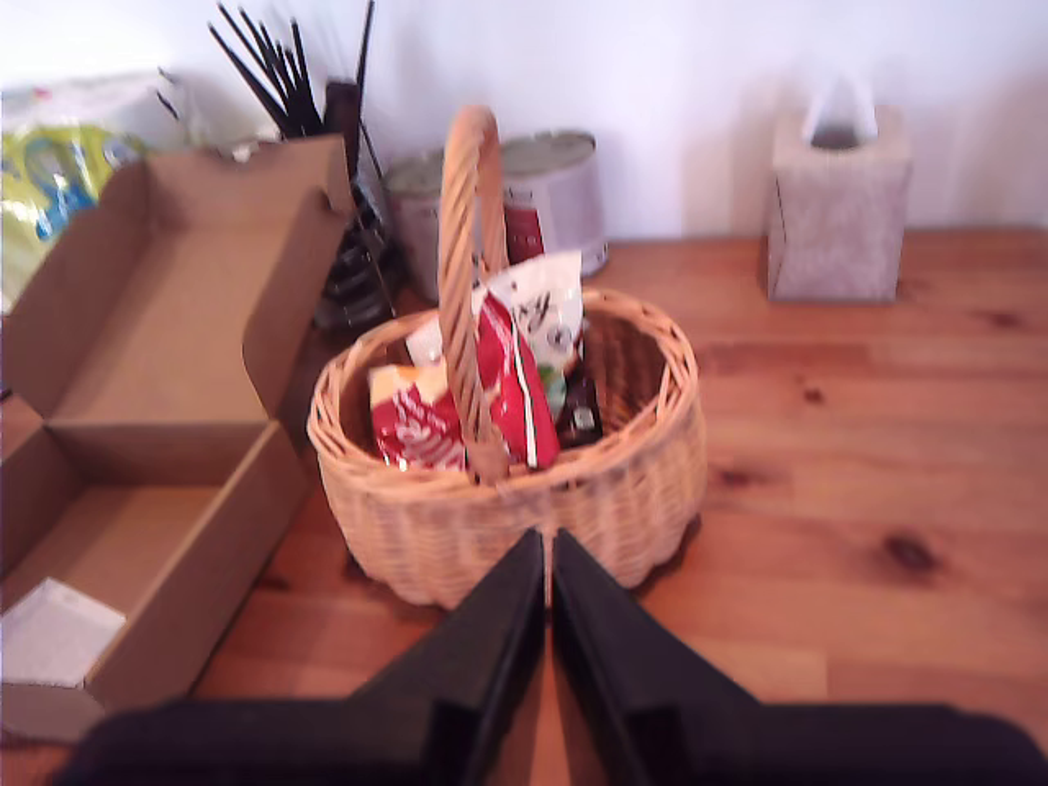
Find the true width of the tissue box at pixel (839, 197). Roughly 3.8 inches.
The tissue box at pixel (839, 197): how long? 6.9 inches end to end.
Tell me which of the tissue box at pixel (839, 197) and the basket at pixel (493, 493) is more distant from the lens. The tissue box is the farther one.
